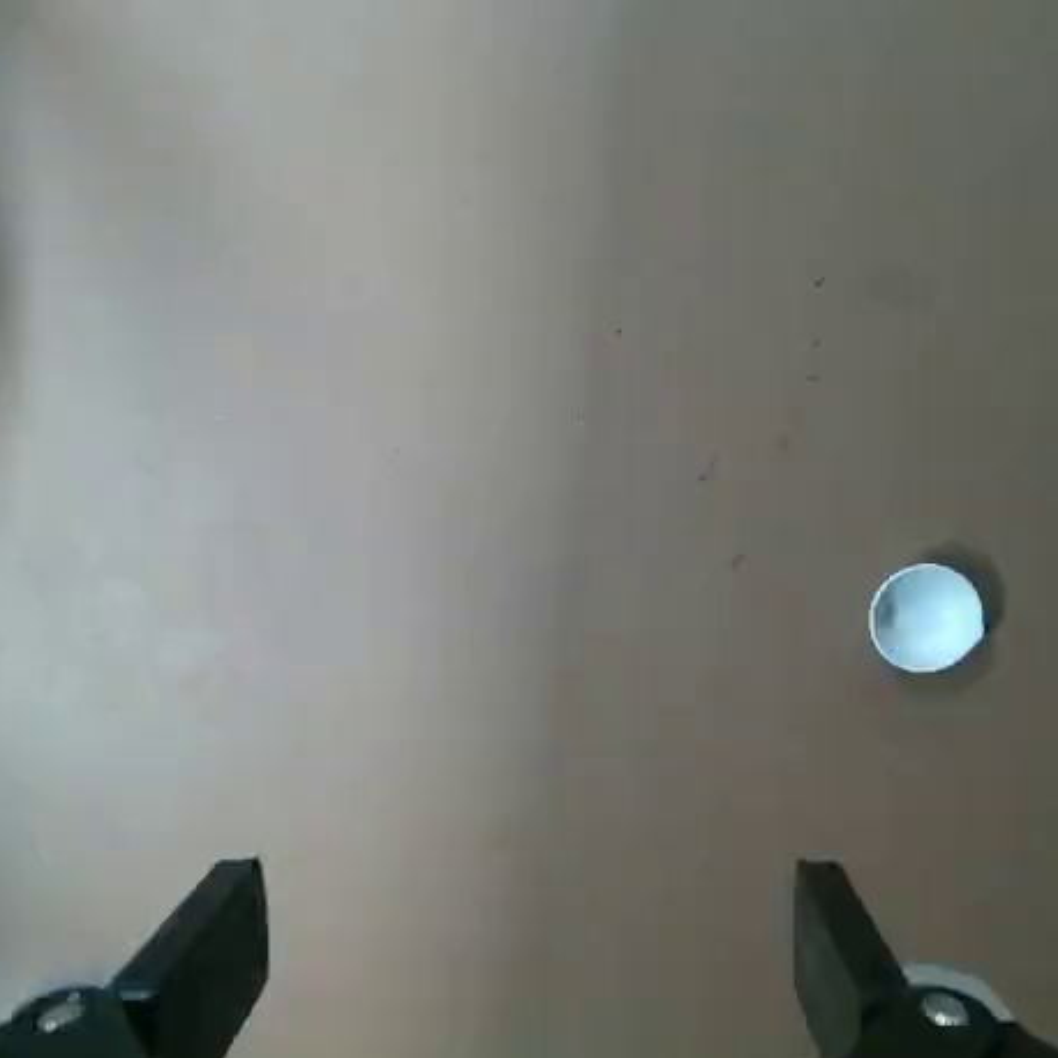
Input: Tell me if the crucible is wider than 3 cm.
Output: Yes
